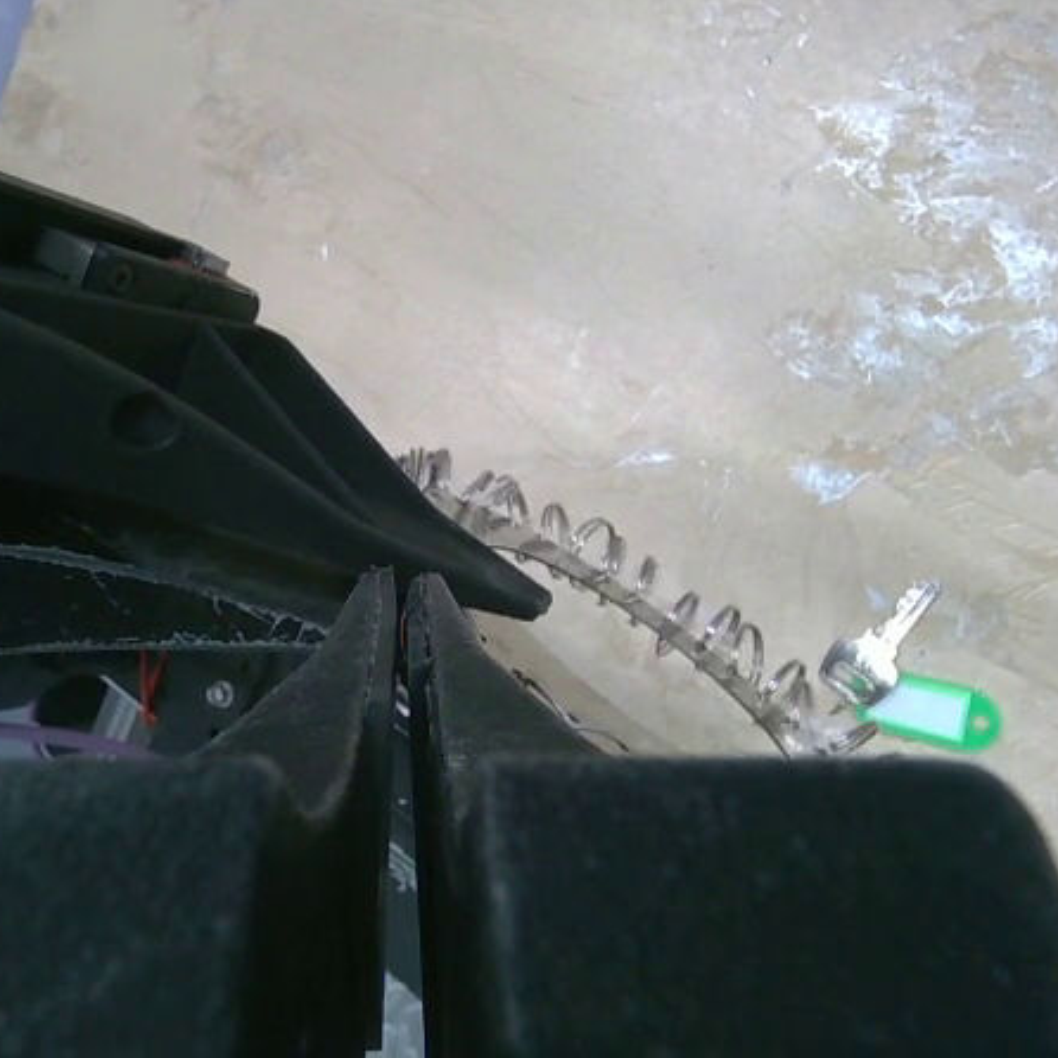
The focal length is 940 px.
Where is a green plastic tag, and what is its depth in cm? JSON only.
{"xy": [935, 712], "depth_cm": 33.2}
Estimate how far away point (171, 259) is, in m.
0.176
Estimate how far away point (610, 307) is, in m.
0.398
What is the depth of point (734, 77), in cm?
37.7
